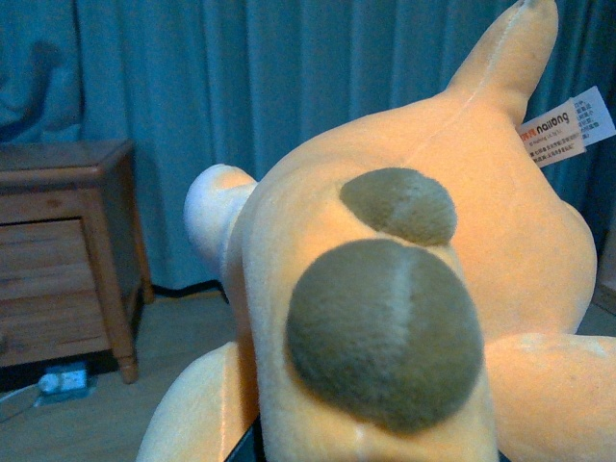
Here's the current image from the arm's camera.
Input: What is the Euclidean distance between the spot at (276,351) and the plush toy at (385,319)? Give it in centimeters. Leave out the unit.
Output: 2.2
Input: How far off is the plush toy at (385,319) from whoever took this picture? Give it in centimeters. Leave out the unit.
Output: 5.7
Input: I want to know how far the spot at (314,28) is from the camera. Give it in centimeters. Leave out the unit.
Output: 98.1
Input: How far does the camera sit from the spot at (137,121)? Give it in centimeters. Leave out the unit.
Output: 98.6
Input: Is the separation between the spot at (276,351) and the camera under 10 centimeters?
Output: yes
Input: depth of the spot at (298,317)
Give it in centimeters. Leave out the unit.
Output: 6.3
